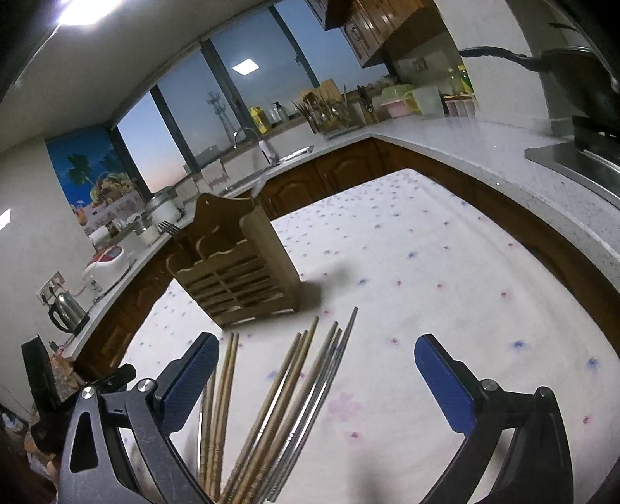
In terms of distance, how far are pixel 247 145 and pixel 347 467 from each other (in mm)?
1937

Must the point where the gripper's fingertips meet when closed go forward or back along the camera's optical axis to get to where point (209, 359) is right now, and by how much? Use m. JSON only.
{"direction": "back", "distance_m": 0.037}

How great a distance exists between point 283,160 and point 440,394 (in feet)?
5.814

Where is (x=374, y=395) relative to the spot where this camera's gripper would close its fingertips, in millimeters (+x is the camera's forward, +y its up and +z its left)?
(44, -71, -48)

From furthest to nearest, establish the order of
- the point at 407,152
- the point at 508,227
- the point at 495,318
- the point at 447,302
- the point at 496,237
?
1. the point at 407,152
2. the point at 508,227
3. the point at 496,237
4. the point at 447,302
5. the point at 495,318

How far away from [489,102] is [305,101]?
1197 millimetres

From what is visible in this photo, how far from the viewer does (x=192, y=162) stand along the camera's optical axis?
184.0cm

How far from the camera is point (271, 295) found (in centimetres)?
29.9

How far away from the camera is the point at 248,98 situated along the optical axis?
1569 mm

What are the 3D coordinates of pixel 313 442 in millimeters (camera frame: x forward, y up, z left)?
(159, -146, 2)

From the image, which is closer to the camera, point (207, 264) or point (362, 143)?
point (207, 264)

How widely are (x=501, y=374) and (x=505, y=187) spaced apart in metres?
0.261

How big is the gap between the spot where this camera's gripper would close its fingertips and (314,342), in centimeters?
13.1

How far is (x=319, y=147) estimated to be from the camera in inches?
51.68

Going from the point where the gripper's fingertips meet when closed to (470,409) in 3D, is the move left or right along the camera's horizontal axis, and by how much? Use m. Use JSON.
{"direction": "right", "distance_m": 0.048}

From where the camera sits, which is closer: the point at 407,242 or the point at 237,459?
the point at 237,459

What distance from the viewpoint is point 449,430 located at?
0.396ft

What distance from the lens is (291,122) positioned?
153.0 cm

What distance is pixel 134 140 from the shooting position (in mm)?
1662

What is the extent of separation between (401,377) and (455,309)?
0.084 m

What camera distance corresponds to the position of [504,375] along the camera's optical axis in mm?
127

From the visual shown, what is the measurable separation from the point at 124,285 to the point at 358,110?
1.848m

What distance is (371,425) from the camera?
153 mm

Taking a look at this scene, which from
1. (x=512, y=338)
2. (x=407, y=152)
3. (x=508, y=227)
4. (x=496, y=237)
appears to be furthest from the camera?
(x=407, y=152)

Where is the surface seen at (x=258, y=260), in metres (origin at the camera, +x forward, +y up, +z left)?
(0.269, 0.006, 0.065)

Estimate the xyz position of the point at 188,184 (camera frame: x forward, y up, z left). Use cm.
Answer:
(178.6, 71.5, 110.3)

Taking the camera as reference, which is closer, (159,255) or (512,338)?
(512,338)
